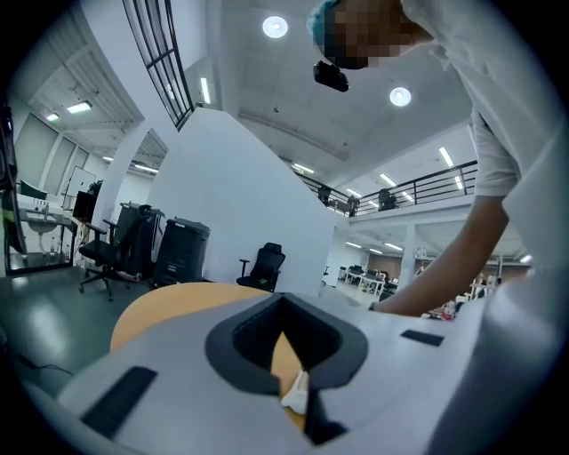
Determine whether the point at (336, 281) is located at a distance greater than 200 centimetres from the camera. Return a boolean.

true

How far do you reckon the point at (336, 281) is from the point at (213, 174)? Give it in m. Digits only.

5.615

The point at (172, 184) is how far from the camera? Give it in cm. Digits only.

193.3

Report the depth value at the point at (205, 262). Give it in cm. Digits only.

204.4

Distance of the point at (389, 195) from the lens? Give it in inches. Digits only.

140.9

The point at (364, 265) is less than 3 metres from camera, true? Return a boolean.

false

